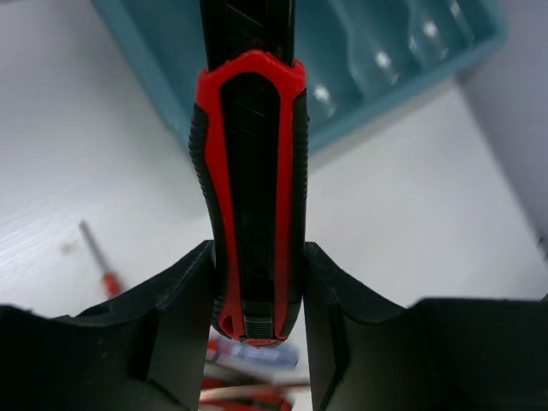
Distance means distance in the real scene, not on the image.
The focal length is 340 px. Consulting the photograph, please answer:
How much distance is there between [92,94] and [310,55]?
273mm

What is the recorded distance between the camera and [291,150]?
0.097 m

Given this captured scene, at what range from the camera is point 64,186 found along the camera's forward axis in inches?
13.47

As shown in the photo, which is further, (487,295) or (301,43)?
(487,295)

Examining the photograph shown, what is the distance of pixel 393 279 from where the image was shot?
46.3cm

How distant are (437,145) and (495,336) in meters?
0.563

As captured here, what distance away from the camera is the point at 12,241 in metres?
0.320

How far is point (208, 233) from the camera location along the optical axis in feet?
1.265

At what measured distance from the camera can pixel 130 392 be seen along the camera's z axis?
55 mm

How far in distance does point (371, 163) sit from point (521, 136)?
309 mm

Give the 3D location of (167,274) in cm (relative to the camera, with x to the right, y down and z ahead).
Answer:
(-3.1, 1.9, 9.9)

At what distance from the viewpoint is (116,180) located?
1.182 feet

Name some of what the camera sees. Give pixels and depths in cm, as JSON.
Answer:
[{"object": "red-and-black tool handle", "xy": [250, 188], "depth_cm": 10.5}]

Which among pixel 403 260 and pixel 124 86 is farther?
pixel 403 260

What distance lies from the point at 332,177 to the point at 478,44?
276 mm

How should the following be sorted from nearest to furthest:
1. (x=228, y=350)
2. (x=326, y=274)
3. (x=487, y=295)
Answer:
(x=326, y=274)
(x=228, y=350)
(x=487, y=295)

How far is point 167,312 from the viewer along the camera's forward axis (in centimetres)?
7.1

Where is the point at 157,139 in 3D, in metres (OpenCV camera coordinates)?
(-0.129, -0.082, 0.382)
